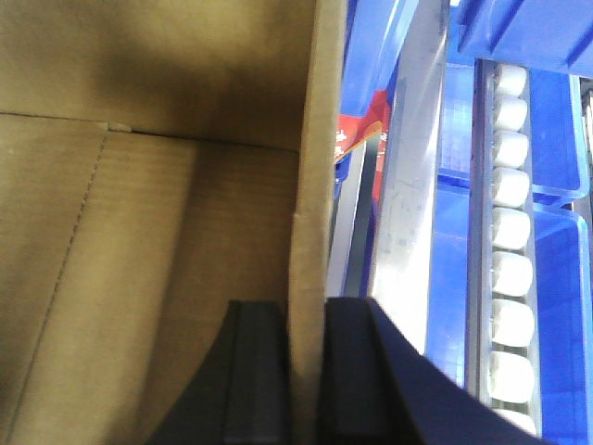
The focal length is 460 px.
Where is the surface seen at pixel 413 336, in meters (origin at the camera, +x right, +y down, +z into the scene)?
(0.072, 0.079, 0.279)

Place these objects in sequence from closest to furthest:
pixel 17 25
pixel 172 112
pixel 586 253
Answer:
pixel 17 25, pixel 172 112, pixel 586 253

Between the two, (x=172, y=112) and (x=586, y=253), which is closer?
(x=172, y=112)

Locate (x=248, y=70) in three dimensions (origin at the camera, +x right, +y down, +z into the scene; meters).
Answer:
(-0.023, -0.066, 0.222)

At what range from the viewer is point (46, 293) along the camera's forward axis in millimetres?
268

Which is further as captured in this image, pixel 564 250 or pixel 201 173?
pixel 564 250

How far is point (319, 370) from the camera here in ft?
0.29

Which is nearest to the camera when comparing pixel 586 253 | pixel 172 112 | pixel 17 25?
pixel 17 25

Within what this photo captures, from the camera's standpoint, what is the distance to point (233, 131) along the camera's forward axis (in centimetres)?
28.7

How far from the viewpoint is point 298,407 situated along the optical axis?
0.284ft

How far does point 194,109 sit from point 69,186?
100 millimetres

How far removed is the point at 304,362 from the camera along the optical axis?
9.0cm

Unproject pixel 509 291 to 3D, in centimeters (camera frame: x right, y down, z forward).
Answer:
(14.3, 5.7, 30.8)

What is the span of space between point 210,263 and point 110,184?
8.8 centimetres

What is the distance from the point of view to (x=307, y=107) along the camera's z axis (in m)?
0.11

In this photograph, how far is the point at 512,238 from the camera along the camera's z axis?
0.32m

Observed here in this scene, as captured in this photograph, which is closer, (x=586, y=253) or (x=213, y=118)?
(x=213, y=118)

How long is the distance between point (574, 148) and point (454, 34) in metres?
0.59

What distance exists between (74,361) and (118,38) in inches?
6.81

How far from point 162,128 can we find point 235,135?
0.05 meters

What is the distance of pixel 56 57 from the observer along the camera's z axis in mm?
243

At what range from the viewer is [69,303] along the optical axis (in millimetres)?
266

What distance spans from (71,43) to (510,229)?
0.970 ft
